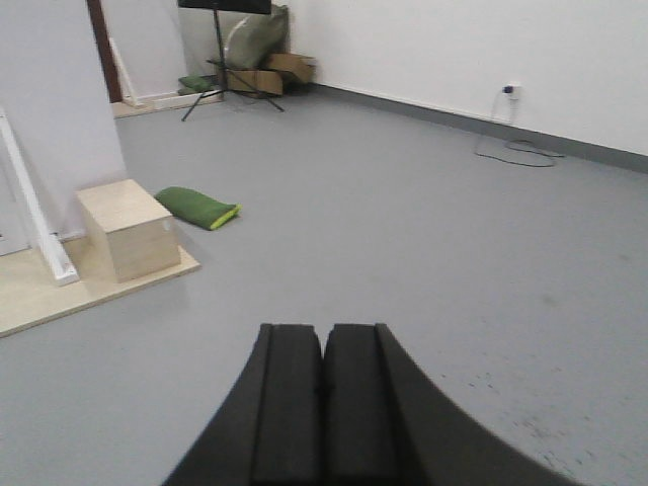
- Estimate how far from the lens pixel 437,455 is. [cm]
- 8.5 centimetres from the camera.
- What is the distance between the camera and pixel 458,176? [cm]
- Somewhere near 278.0 centimetres.
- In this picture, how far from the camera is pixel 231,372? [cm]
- 141.9 centimetres.
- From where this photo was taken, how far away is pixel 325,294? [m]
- It's 1.770 metres away.
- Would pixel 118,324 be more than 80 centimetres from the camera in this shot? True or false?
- true
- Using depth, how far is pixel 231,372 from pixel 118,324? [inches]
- 18.6 inches or so.
